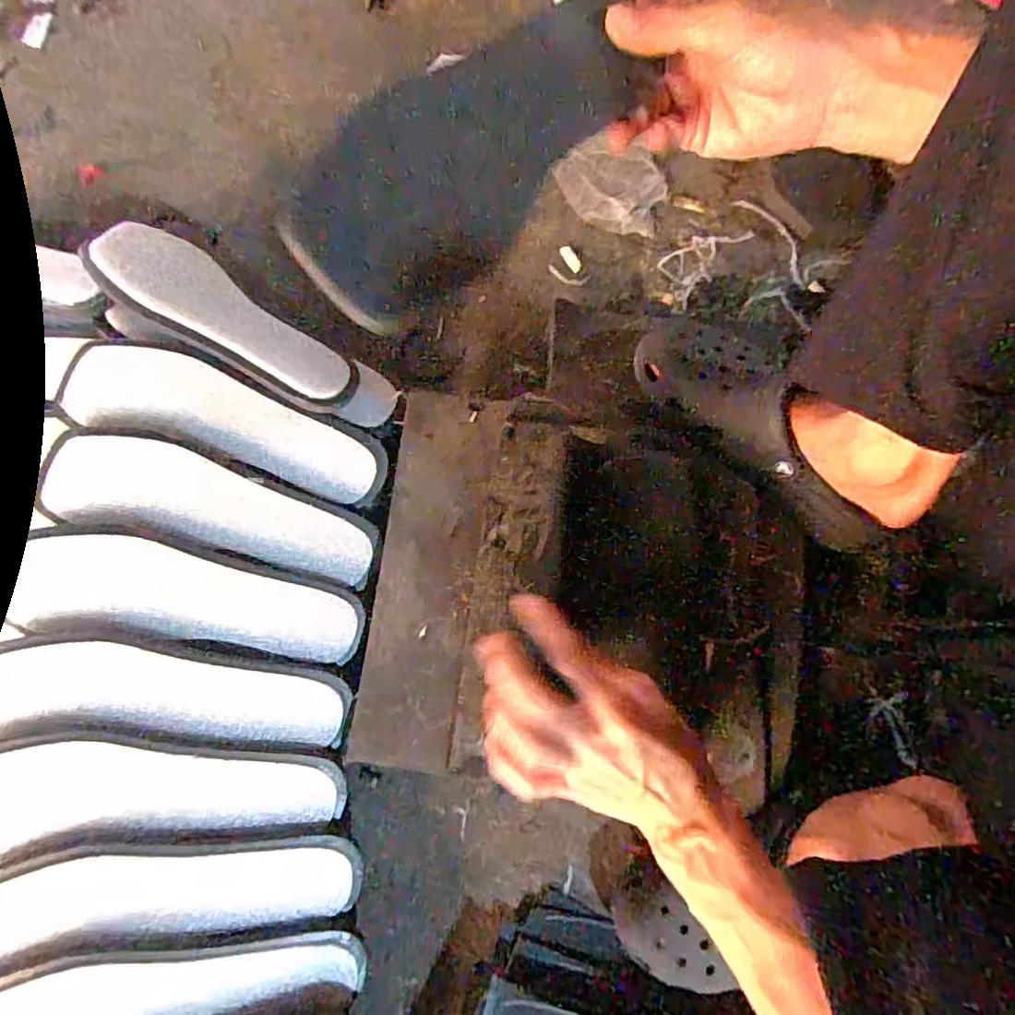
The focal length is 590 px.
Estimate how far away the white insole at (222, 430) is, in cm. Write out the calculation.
Endpoints: (64, 375), (386, 470)
Actual size ≈ 27.1 cm
Size in pixels = sqrt((386 - 64)^2 + (470 - 375)^2) = 336 px
Depth = focal length * actual size / size in pixels = 590 * 27.1 / 336 = 47.6 cm
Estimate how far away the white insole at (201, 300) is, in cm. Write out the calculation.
Endpoints: (89, 241), (351, 381)
Actual size ≈ 24.4 cm
Size in pixels = sqrt((351 - 89)^2 + (381 - 241)^2) = 297 px
Depth = focal length * actual size / size in pixels = 590 * 24.4 / 297 = 48.5 cm
